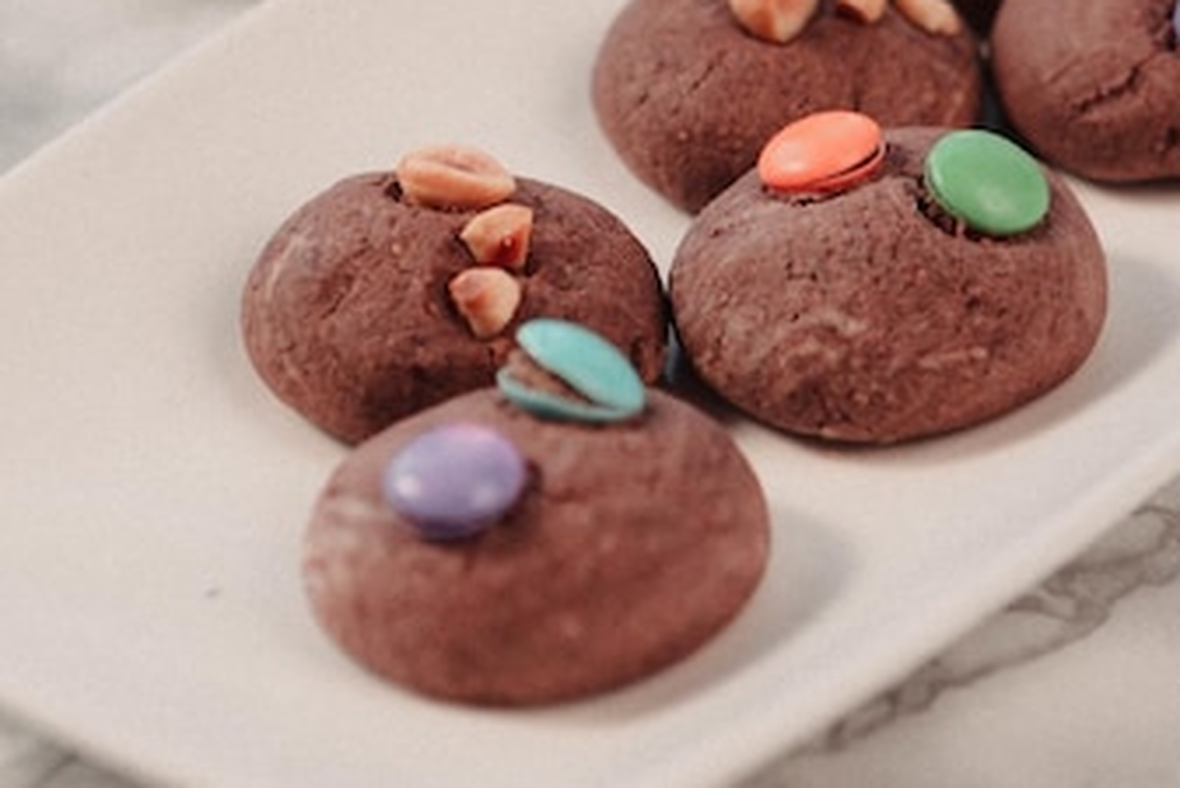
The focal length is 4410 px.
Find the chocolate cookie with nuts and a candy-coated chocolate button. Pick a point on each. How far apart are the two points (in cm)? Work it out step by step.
Chocolate cookie with nuts: at (435, 288), depth ≈ 42.3 cm
Candy-coated chocolate button: at (575, 372), depth ≈ 40.2 cm
Gap across the image ≈ 1.5 cm
Depth gap = 42.3 - 40.2 = 2.1 cm
Distance = sqrt(gap across the image^2 + depth gap^2) = sqrt(1.5^2 + 2.1^2) = 2.6 cm
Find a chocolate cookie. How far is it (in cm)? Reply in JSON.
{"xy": [537, 541], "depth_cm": 38.7}
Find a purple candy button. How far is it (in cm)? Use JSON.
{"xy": [453, 481], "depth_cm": 38.9}
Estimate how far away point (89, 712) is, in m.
0.38
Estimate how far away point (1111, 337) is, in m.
0.43
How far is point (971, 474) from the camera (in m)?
0.41
